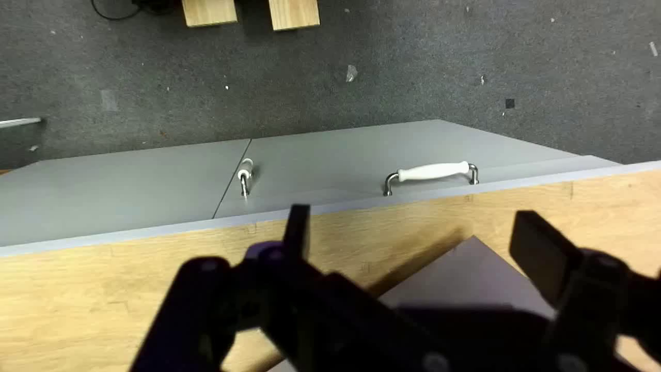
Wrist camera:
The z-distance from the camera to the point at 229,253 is 429 mm.
